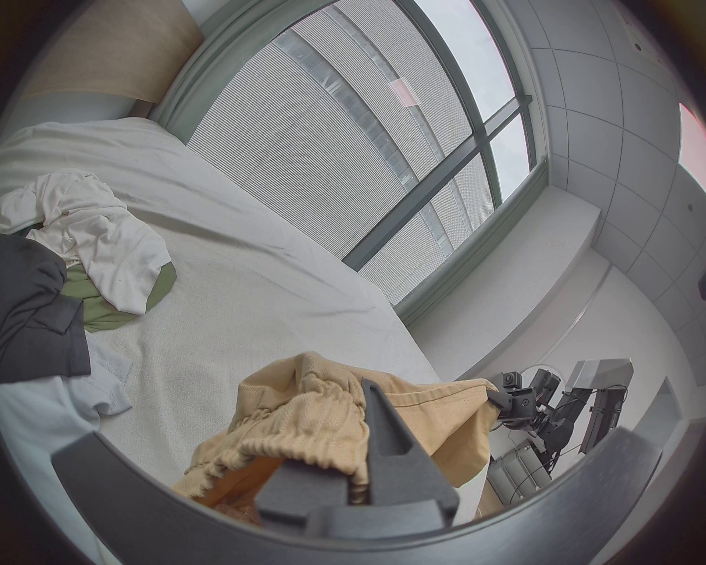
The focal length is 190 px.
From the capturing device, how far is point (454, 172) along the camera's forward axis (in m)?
1.25

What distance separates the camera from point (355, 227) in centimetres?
141.1

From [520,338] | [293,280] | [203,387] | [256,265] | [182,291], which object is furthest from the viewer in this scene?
[520,338]

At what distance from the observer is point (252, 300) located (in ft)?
1.22

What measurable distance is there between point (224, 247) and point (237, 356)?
28.2 cm

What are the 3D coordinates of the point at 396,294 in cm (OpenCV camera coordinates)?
(42.7, 11.8, 184.6)

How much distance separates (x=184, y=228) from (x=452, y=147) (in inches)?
71.10

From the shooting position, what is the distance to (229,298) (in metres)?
0.32

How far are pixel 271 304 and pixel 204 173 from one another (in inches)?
25.08

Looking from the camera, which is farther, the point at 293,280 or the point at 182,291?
the point at 293,280

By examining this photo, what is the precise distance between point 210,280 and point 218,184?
549mm

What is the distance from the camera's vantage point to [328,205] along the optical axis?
1.22 metres

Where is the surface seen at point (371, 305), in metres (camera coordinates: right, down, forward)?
(0.103, 0.124, 1.055)

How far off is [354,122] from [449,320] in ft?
6.33

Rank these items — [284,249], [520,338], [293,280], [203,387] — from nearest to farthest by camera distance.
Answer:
[203,387] → [293,280] → [284,249] → [520,338]

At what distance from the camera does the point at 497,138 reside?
123.0 centimetres

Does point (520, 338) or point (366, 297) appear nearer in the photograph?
point (366, 297)

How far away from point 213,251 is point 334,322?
383 mm

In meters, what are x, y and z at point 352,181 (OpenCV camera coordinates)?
(-0.007, -0.676, 1.183)

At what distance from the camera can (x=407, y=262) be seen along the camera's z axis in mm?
1655

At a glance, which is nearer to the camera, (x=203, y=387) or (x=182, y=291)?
(x=203, y=387)

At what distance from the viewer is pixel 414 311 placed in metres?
1.90

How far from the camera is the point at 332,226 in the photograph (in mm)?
1320
